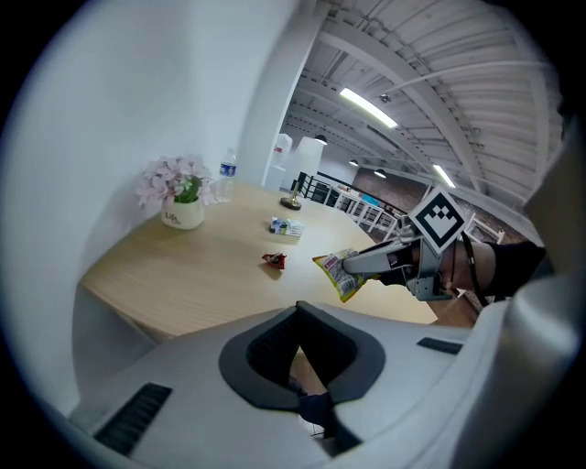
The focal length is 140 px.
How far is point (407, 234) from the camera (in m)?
0.166
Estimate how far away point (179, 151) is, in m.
0.353
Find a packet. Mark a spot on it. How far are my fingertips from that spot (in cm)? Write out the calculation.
Where the fingertips would meet: at (305, 293), depth: about 11.0 cm
Packet: at (339, 272), depth: about 21.0 cm
Forward = object depth - fingertip depth = 21.0 - 11.0 = 10.0 cm
Right of the fingertips: about 6.2 cm
Down from the fingertips: about 1.4 cm
Total distance = sqrt(forward^2 + right^2 + down^2) = sqrt(10.0^2 + 6.2^2 + 1.4^2) = 11.8 cm
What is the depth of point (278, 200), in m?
0.823
